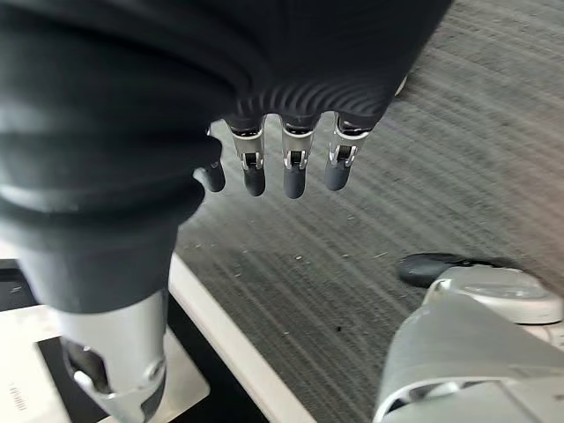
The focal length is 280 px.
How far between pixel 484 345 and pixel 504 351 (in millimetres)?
13

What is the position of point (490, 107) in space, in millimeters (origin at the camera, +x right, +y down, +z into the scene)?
(453, -242, 566)

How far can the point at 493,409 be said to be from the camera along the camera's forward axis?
0.147m

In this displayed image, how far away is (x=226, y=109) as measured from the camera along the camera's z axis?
0.070 m

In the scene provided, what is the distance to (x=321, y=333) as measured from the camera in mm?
612

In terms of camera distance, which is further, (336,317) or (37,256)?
(336,317)

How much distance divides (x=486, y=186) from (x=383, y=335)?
35.9 centimetres

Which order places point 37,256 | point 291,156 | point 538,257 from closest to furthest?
point 37,256 < point 291,156 < point 538,257

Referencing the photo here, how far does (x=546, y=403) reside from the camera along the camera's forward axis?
141 millimetres

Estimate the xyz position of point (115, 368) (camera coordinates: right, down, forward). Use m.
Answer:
(-0.073, 0.068, 0.134)

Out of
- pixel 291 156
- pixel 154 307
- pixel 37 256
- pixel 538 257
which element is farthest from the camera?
pixel 538 257

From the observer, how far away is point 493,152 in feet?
1.814

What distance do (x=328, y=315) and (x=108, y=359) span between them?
54.3 centimetres

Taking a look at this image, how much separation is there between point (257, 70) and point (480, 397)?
0.661 feet

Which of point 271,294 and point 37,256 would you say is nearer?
point 37,256

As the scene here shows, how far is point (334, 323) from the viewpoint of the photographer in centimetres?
60.5

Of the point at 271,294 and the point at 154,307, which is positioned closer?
the point at 154,307

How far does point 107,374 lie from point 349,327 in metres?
0.539

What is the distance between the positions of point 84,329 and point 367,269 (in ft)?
1.869

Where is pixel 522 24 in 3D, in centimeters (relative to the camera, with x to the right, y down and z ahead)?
(53.0, -42.1, 56.5)

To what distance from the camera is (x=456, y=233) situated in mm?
556

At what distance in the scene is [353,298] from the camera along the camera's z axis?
0.598 metres

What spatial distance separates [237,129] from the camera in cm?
12.5
